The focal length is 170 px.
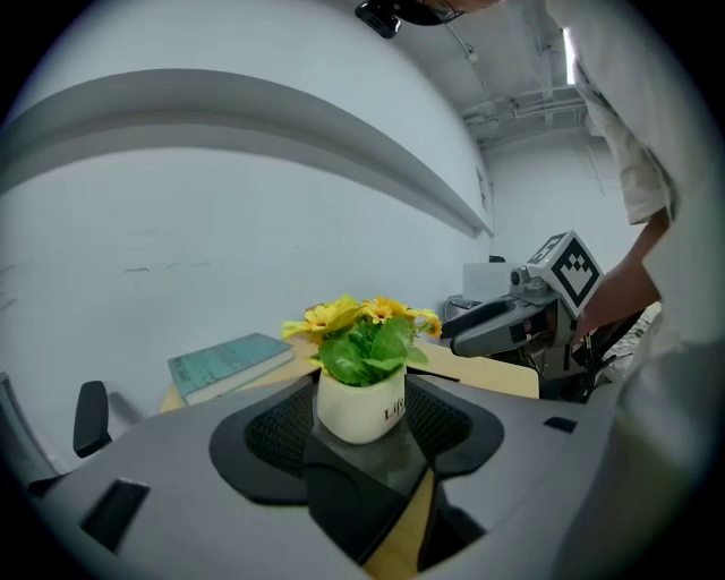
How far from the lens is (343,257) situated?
2.126 feet

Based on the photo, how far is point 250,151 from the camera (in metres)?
0.383

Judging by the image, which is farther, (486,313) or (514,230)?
(514,230)

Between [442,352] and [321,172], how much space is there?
0.718m

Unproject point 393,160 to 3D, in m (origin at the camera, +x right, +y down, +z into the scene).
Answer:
(0.144, -0.641, 0.707)

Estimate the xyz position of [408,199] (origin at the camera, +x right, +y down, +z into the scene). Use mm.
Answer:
(259, -537, 912)

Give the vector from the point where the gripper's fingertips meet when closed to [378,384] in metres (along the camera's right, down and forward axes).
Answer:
(0.008, 0.047, 0.060)

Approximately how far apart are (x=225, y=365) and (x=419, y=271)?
100.7 cm

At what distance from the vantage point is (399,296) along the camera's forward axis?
0.898 metres

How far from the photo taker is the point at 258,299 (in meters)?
0.458

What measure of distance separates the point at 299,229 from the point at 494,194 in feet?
10.501

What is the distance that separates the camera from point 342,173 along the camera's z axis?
0.611 meters

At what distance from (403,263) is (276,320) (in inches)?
26.91

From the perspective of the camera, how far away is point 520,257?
2023 mm

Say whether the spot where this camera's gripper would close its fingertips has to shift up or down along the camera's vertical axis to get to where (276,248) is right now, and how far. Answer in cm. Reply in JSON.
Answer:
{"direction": "up", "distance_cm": 18.5}

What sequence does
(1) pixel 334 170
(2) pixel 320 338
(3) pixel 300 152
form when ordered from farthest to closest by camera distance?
(1) pixel 334 170 → (3) pixel 300 152 → (2) pixel 320 338

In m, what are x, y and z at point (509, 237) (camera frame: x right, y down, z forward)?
(2.245, -0.842, 2.113)

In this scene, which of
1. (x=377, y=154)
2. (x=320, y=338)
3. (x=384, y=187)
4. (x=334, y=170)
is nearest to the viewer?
(x=320, y=338)

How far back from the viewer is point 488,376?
0.279 metres

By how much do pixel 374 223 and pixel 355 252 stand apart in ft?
0.589

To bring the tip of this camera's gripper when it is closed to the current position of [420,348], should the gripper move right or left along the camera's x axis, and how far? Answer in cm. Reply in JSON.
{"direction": "right", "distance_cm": 14.7}

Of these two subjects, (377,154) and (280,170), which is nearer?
(280,170)

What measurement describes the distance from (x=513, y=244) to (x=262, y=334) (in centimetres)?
317.1

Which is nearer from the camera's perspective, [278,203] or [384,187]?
[278,203]

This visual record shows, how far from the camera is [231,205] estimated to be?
0.381m

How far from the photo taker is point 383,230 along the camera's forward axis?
78.5 cm

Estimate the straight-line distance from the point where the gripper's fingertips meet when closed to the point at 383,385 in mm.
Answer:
79
